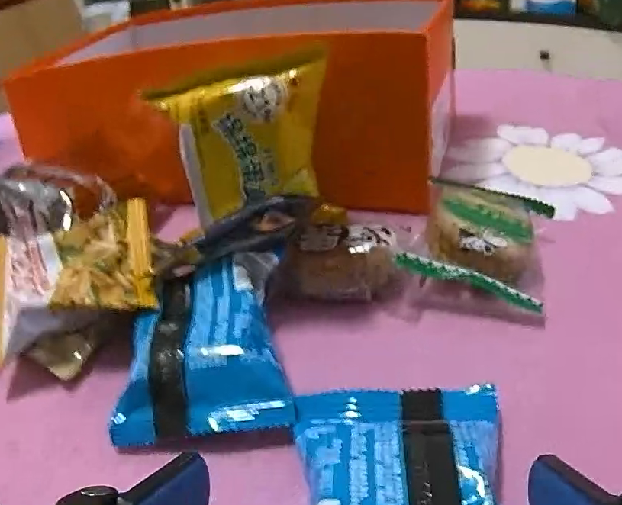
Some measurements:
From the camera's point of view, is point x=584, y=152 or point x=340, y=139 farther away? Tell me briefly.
Looks like point x=584, y=152.
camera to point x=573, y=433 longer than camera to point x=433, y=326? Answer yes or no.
no
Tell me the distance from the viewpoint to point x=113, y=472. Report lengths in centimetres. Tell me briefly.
The camera is 19 centimeters from point x=113, y=472.
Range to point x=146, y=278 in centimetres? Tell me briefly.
Somewhere near 24 centimeters.
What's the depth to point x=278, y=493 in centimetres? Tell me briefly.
Roughly 17 centimeters.
